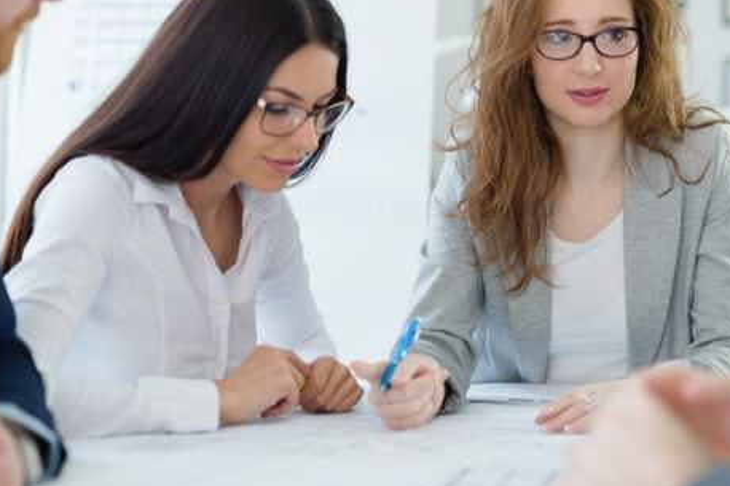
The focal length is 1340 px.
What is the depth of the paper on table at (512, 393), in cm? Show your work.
Edges: (468, 388), (569, 391)
Real size ≈ 15.1 cm
Apparent size = √((569 − 468)² + (391 − 388)²) = 101 px
Depth = focal length × real size / apparent size = 1340 × 15.1 / 101 = 200.3 cm
